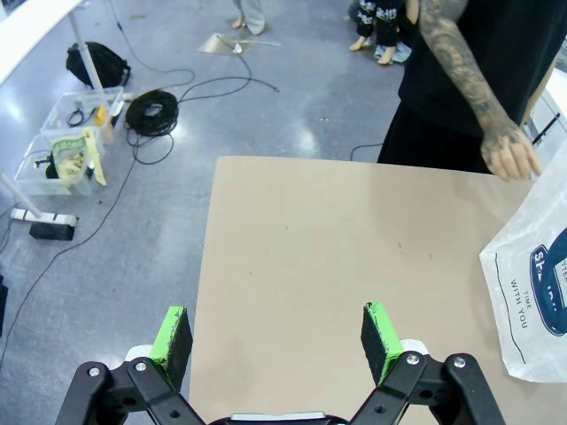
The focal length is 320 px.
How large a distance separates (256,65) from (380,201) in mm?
2266

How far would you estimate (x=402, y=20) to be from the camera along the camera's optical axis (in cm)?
218.9

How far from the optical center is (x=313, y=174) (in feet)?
1.921

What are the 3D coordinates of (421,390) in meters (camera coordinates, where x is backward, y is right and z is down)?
(-0.090, 0.043, 0.053)

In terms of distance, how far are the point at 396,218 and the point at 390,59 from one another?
8.141ft

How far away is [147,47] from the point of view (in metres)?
2.567

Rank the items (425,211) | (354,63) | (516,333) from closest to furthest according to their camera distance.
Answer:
1. (516,333)
2. (425,211)
3. (354,63)

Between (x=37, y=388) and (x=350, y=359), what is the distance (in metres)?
1.835

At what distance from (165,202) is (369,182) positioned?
1465 millimetres

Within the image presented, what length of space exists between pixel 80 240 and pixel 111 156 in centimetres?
63.2

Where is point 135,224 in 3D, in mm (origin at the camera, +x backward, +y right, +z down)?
(-1690, -892, -29)

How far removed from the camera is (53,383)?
49.41 inches

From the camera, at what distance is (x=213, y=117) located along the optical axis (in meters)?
2.065

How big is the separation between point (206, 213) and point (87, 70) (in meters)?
1.596

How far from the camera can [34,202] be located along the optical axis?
5.760ft

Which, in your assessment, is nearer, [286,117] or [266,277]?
[266,277]

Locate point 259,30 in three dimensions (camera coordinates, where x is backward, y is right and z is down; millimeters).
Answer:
(-2637, -299, -1896)

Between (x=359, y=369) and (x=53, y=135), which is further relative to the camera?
(x=53, y=135)

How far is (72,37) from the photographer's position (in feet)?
9.223

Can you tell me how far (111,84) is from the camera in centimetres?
222.1

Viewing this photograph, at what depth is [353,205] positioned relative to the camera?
0.558m

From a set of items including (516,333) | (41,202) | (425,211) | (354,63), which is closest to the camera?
(516,333)

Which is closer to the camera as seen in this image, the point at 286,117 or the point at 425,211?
the point at 425,211
